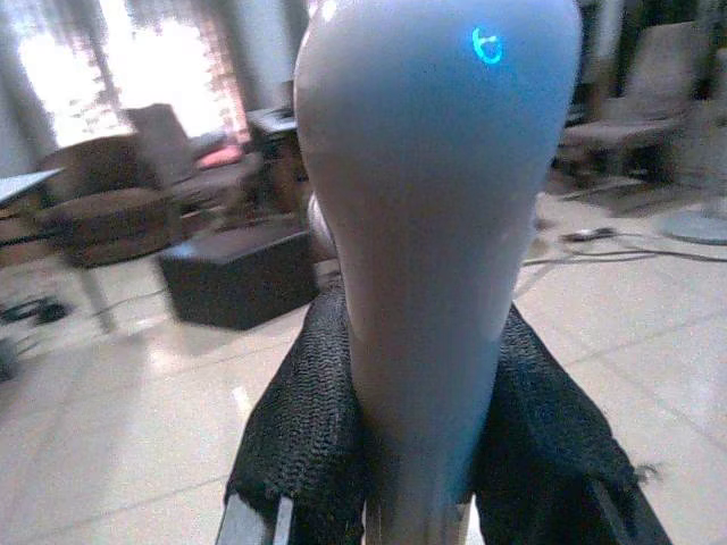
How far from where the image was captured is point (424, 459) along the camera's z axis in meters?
0.064

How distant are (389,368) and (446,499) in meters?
0.025

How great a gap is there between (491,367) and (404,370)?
0.44 inches

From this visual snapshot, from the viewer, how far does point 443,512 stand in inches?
2.73

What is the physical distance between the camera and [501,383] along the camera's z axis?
0.064 meters

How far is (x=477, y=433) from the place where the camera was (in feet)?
0.205

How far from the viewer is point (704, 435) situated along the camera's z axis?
39.15 inches

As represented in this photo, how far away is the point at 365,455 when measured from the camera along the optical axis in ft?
0.209

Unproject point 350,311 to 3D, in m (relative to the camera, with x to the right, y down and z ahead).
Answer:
(-0.002, 0.005, 0.061)

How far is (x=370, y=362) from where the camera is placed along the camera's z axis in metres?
0.059

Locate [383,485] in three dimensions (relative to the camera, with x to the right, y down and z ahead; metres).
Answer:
(0.002, 0.030, 0.068)

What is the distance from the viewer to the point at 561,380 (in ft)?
0.237

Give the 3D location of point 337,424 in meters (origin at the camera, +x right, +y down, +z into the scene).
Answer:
(-0.004, 0.018, 0.058)

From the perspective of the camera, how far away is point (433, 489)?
0.217ft
